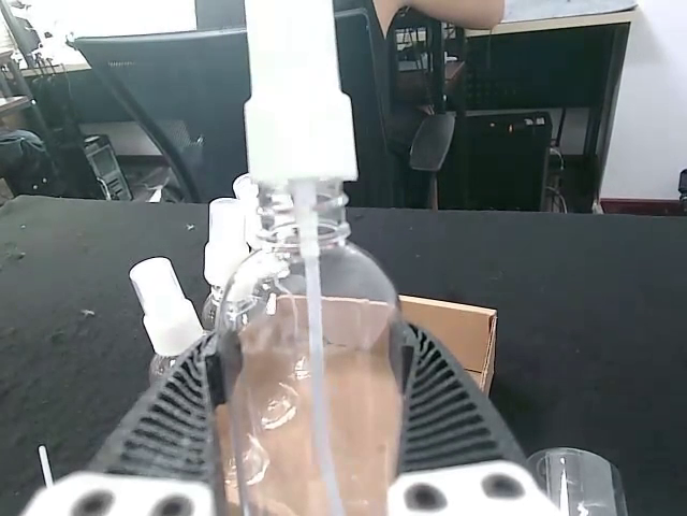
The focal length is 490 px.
Question: I'd like the distance from the camera to pixel (107,264). In mm, please. Roughly is fine.
Answer: 472 millimetres

Question: Is pixel (515,395) further away from the camera than pixel (347,313)? (yes/no)
Answer: yes

Question: Give the depth of pixel (558,441) relative to the camera. In mm, please. Roughly is fine.
Answer: 259 millimetres

Question: So how much further back is pixel (34,382) than pixel (217,261), then? In mm, please. Roughly is fine.
Answer: 112 millimetres

